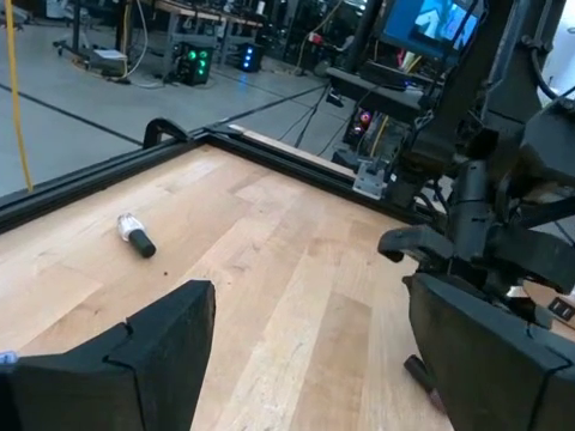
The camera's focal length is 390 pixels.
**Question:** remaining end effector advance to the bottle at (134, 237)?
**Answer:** 26.0 cm

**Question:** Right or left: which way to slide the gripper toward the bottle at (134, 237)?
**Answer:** left

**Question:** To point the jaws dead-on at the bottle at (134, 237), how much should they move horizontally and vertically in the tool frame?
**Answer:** left: 15.1 cm, down: 9.3 cm

